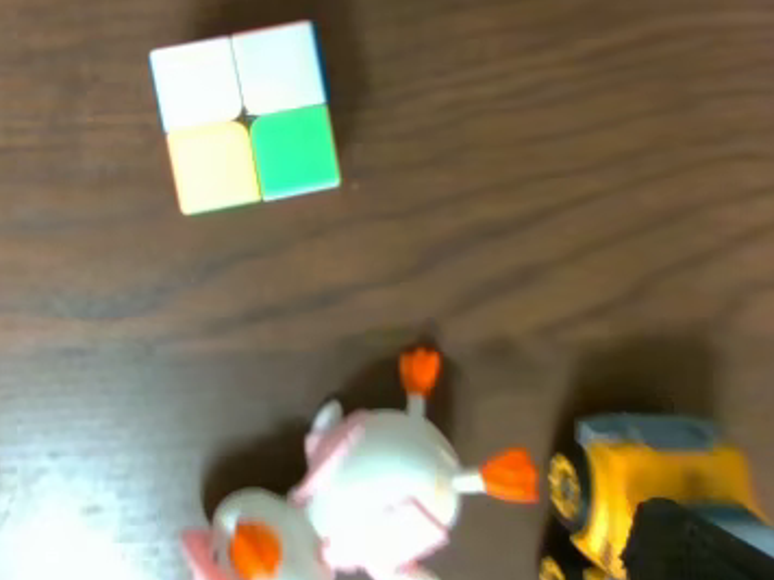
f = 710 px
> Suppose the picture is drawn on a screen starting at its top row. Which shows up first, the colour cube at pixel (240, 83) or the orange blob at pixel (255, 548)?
the colour cube
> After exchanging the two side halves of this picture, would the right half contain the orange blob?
yes
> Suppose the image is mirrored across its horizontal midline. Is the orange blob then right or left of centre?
left
